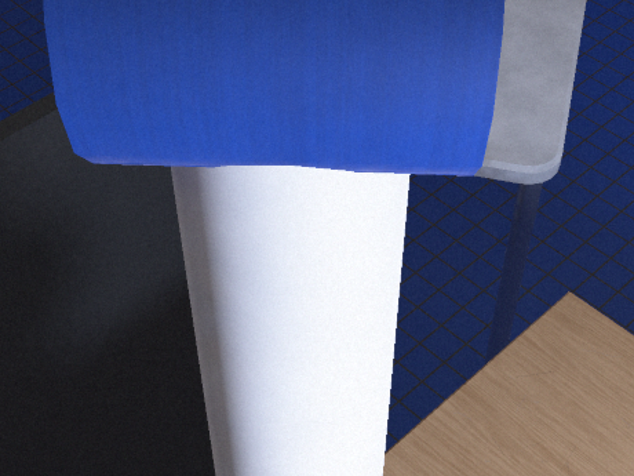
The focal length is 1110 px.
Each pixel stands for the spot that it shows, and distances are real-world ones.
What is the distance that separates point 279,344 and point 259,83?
0.121 m

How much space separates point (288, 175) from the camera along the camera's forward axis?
29.8 centimetres

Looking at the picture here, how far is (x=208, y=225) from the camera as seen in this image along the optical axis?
0.328 meters

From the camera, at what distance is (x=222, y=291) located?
349mm

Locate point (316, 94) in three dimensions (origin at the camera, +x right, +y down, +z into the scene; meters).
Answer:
(0.000, -0.034, 0.262)

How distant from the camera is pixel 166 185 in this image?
105.0 centimetres

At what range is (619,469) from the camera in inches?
31.92

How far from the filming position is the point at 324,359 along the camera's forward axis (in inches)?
14.49

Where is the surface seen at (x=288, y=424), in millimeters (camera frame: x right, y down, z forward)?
(-10, 67, 396)

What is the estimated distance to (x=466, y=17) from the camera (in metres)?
0.250

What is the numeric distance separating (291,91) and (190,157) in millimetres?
39

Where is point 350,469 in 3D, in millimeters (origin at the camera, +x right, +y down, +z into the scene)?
(13, 91, 435)

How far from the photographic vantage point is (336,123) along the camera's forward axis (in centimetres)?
26.8

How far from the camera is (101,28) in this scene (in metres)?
0.254
